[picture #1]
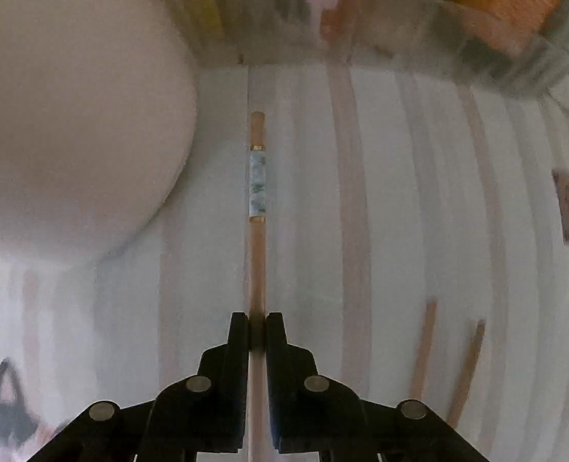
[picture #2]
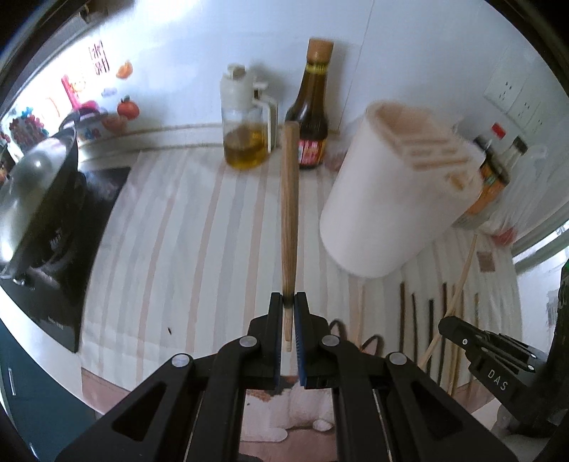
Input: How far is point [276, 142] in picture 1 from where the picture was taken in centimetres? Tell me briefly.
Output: Roughly 15.5 cm.
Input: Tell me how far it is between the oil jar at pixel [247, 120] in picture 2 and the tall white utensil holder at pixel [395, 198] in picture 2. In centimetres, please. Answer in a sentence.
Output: I'd say 24.4 cm.
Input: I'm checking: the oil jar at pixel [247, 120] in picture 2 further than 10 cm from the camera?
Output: Yes
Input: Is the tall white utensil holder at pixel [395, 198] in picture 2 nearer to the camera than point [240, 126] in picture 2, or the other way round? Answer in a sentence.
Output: The tall white utensil holder at pixel [395, 198] in picture 2 is closest.
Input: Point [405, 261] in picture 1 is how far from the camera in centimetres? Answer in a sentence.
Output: The depth is 14.4 cm.
